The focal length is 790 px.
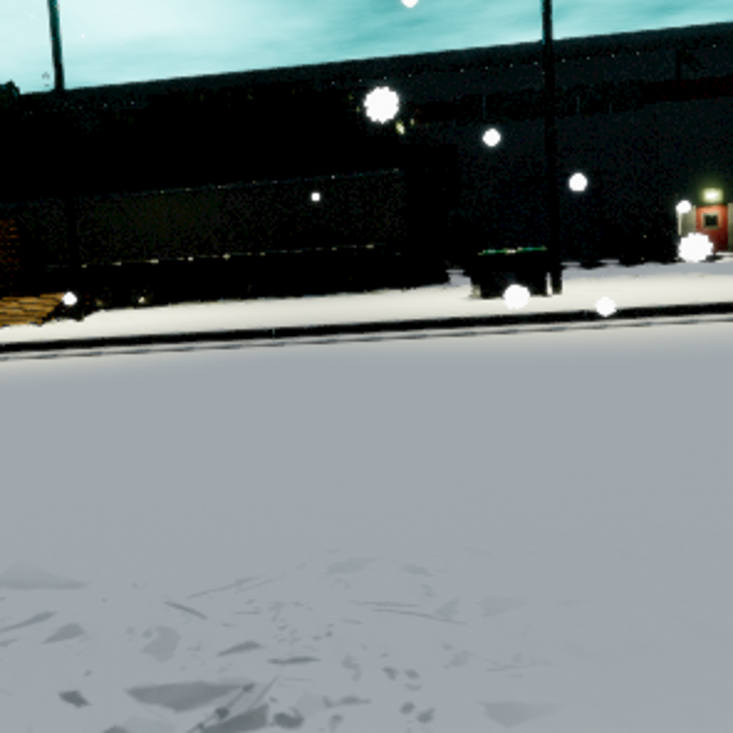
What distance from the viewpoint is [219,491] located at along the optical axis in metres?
4.73

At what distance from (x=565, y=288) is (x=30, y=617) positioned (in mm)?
17722

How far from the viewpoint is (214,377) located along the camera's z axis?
955cm

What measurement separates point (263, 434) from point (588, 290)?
13.2 meters

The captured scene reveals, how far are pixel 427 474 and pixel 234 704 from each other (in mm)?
2655

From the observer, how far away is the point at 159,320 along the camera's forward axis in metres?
16.5

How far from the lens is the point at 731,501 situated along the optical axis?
4340 millimetres

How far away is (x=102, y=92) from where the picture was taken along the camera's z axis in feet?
130

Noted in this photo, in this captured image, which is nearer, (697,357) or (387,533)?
(387,533)

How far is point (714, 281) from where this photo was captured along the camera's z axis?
1898 centimetres

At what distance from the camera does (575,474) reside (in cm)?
486

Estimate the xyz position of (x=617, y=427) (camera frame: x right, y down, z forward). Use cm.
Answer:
(176, 42, 607)

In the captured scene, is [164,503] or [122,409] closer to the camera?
[164,503]

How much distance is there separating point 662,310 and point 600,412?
724 cm

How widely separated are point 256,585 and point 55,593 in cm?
87

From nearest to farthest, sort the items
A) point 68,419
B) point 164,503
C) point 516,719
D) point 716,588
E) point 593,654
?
point 516,719 → point 593,654 → point 716,588 → point 164,503 → point 68,419

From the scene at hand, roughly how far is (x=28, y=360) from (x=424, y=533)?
1055 centimetres

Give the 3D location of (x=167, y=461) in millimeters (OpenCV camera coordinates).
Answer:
(-1429, 671, 5495)

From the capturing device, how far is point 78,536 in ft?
13.1

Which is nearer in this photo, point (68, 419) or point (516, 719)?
point (516, 719)

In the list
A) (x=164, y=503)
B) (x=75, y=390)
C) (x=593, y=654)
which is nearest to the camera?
(x=593, y=654)

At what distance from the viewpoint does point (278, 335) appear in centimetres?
1319

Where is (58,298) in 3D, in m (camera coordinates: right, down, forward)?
(-8.05, -1.77, 19.62)
